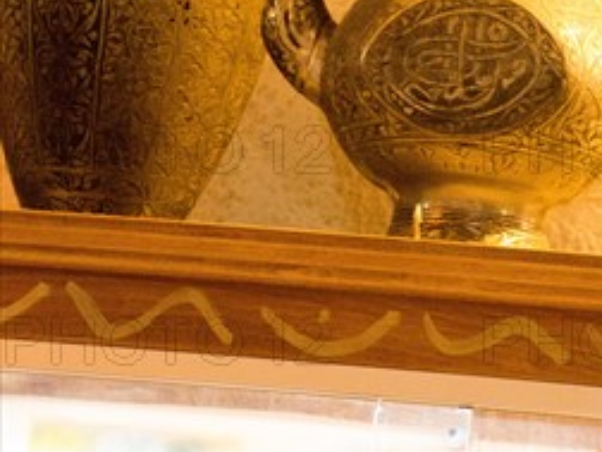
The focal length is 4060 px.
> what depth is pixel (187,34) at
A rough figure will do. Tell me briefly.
In this image, the depth of pixel (187,34) is roughly 6 feet.
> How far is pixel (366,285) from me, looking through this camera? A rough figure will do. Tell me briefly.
From the lens, pixel (366,285) is about 5 feet away.
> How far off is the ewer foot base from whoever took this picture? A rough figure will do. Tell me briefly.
The z-distance from the camera to the ewer foot base is 6 feet.
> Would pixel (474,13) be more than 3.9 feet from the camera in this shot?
yes
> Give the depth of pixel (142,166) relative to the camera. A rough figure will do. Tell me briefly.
Pixel (142,166) sits 6 feet from the camera.
